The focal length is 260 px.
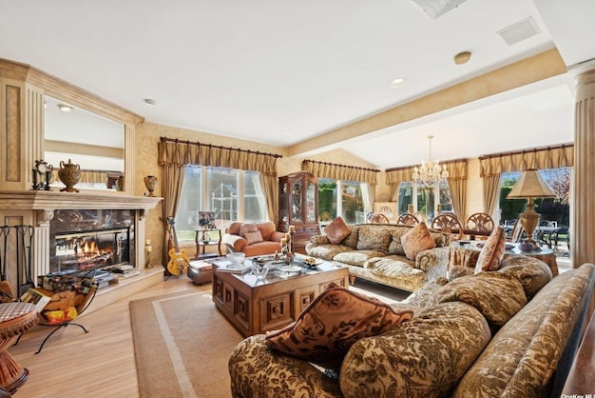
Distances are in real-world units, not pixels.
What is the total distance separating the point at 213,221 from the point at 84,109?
8.19 ft

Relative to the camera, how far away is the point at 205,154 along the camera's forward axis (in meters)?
4.97

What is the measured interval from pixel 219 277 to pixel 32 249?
1.94 m

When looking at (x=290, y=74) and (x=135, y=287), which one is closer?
(x=290, y=74)

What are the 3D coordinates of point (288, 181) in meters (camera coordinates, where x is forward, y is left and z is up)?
(5.75, 0.20, 0.39)

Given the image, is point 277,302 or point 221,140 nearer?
point 277,302

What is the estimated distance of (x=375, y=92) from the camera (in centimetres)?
330

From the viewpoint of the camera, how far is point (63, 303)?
2.33 metres

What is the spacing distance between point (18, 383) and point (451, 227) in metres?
5.61

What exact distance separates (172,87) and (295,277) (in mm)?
2656

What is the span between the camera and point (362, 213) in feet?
25.7

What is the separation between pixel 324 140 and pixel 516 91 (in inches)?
117

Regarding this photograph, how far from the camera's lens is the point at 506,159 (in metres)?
5.62

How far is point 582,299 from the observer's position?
1.05 m

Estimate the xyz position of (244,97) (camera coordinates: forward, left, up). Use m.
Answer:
(3.44, 0.70, 1.35)

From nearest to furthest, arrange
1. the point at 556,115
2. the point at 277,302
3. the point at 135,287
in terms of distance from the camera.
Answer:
the point at 277,302
the point at 135,287
the point at 556,115

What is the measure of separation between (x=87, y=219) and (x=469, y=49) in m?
4.66

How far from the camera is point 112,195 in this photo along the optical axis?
137 inches

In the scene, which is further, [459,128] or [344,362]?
[459,128]

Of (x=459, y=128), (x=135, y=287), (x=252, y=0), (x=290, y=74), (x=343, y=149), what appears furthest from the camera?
(x=343, y=149)

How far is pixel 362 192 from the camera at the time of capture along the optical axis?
7810 mm

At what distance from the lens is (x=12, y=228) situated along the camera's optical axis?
261cm

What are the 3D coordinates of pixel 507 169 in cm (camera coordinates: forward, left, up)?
(559, -454, 65)
